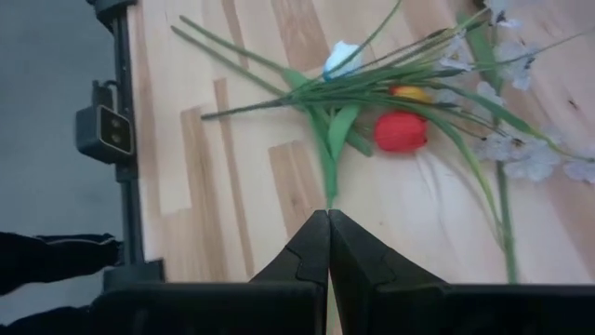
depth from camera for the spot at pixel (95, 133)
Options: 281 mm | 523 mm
281 mm
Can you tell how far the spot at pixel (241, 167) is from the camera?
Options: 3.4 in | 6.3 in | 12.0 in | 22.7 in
12.0 in
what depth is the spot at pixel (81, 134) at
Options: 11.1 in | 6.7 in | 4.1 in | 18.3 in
11.1 in
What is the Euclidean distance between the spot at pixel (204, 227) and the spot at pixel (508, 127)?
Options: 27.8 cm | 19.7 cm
27.8 cm
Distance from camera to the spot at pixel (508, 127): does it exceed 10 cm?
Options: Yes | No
Yes
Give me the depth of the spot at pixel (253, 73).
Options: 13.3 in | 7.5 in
13.3 in
